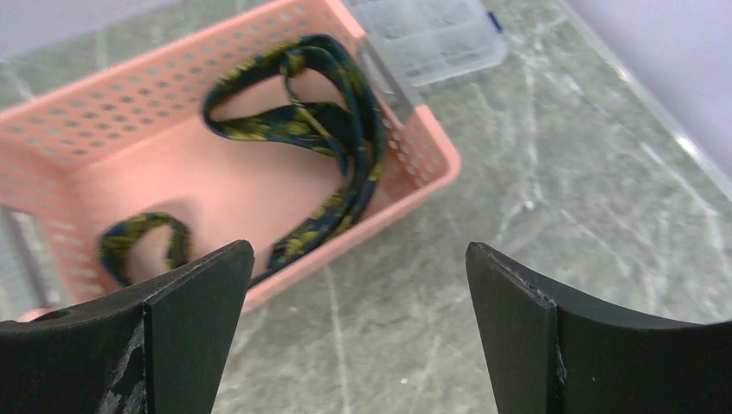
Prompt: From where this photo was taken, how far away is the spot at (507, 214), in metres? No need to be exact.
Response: 0.36 metres

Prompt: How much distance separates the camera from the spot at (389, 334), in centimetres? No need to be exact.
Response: 32 centimetres

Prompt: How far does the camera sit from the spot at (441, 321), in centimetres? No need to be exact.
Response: 32 centimetres

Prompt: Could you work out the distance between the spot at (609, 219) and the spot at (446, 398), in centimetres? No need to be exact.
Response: 23 centimetres

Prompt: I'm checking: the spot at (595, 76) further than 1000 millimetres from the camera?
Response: No

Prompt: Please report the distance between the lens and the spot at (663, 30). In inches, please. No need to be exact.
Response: 16 inches

